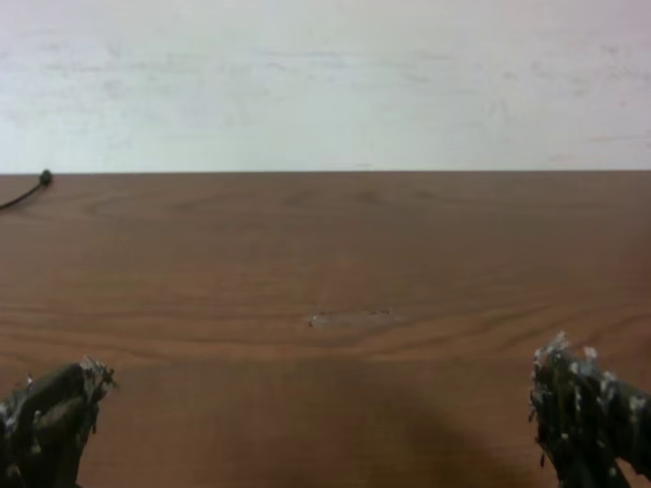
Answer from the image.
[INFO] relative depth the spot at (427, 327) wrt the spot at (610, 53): -20.7 centimetres.
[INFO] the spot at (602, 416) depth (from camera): 7.5 centimetres.
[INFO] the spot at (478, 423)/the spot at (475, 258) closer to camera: The spot at (478, 423).
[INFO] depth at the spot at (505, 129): 60.6 centimetres.
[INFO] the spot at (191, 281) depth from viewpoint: 39.8 centimetres.
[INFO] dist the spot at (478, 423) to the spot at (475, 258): 19.7 centimetres.
